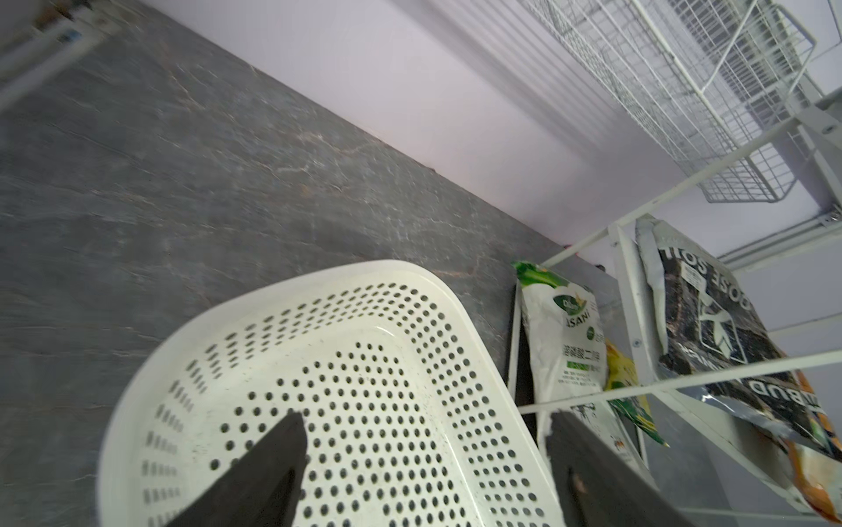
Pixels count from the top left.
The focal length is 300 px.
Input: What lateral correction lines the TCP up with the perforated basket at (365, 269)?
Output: Left 48mm.
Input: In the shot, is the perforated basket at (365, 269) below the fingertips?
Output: No.
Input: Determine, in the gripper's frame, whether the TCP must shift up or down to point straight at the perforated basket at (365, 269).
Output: Down.
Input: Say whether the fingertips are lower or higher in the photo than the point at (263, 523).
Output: Higher.
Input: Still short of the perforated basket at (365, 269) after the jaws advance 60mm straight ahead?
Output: Yes.
